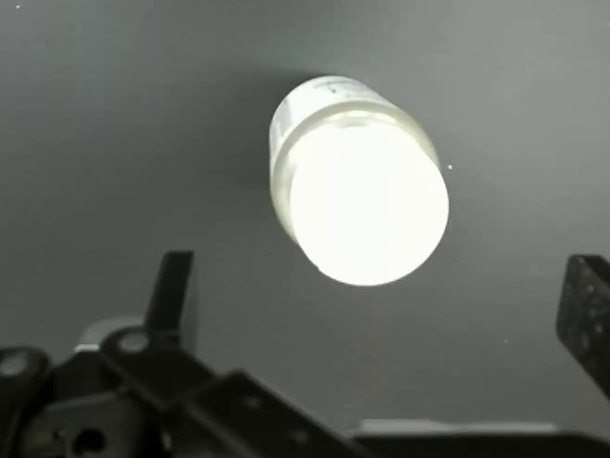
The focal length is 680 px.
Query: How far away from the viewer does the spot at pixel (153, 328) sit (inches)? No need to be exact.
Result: Around 5 inches.
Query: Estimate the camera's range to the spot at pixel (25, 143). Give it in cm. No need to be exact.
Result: Around 27 centimetres.
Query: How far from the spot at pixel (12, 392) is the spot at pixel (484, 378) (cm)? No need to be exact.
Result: Around 26 centimetres.
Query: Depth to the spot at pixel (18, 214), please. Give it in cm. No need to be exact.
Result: Around 28 centimetres.
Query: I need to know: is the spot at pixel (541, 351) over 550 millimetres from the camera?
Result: No.
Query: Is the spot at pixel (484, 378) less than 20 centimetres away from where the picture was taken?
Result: No.
